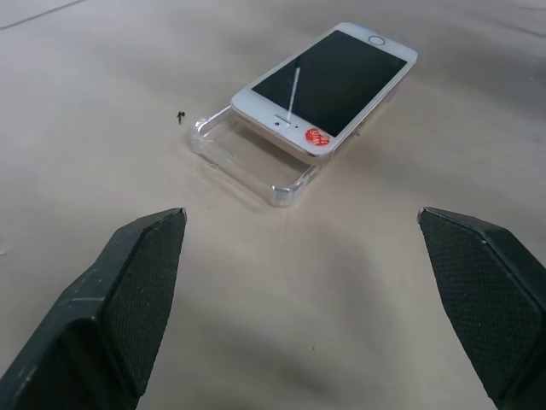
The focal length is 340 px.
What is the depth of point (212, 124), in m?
0.173
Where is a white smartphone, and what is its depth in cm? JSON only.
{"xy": [308, 104], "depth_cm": 16.8}
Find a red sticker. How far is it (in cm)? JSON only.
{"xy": [313, 136], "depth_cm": 15.5}
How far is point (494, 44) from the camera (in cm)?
25.0
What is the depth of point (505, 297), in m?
0.064
